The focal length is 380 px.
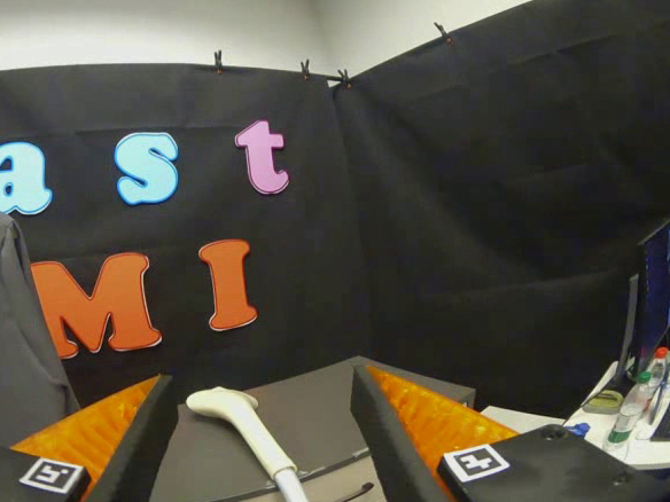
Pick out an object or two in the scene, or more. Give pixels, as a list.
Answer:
- white tabletop (652, 452)

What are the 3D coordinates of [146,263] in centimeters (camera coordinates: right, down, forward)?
(-58.3, 5.1, 106.5)

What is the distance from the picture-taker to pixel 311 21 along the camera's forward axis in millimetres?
2289

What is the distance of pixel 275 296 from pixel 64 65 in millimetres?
1275

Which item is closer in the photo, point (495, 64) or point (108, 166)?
point (108, 166)

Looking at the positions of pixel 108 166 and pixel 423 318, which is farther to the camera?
pixel 423 318

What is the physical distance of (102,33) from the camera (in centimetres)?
131.1

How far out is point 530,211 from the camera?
3.910 ft

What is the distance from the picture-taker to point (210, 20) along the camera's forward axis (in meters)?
1.74

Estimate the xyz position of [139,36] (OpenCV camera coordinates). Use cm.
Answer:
(-95.9, -129.0, 144.4)

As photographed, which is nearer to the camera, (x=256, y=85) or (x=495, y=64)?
(x=495, y=64)

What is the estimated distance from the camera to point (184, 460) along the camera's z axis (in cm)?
41.7

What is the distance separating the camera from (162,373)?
1.06 m

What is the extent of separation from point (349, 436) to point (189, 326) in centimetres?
82.5

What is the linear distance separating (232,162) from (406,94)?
0.85 m

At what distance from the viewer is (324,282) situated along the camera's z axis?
4.931ft

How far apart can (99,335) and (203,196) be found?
0.64m

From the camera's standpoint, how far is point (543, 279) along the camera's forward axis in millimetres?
1159
